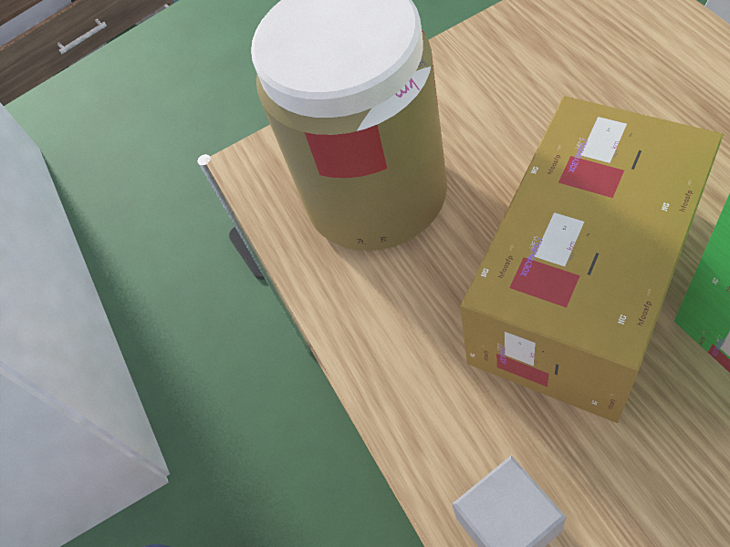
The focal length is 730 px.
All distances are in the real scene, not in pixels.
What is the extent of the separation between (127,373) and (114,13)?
1.331m

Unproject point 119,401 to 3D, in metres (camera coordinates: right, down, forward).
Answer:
(-0.212, 0.111, 0.627)

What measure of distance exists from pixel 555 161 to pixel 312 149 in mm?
109

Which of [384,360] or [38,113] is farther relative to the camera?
[38,113]

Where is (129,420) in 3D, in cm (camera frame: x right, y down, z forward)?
(-20.2, 12.6, 62.4)

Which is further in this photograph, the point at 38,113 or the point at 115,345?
the point at 38,113

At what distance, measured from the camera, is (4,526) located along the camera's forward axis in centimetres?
56.6

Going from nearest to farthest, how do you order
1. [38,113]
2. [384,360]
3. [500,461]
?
[500,461], [384,360], [38,113]

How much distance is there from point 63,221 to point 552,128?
24.68 inches

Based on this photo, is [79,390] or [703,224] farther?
[79,390]

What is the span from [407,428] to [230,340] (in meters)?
0.402

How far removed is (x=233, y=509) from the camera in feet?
2.063

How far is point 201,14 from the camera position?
38.36 inches

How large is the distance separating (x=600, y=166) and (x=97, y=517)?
0.527m

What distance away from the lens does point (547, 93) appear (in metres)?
0.430

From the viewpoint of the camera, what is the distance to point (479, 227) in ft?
1.283

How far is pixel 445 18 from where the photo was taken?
89.1 centimetres

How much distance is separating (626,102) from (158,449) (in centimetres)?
49.1

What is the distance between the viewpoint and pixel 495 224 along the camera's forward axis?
15.37 inches

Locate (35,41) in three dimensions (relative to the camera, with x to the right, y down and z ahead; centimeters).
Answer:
(-76.2, -53.6, 167.9)

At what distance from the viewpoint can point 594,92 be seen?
1.392 ft

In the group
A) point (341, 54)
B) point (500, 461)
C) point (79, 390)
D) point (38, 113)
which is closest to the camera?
point (341, 54)

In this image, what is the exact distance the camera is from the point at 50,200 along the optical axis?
2.622 feet
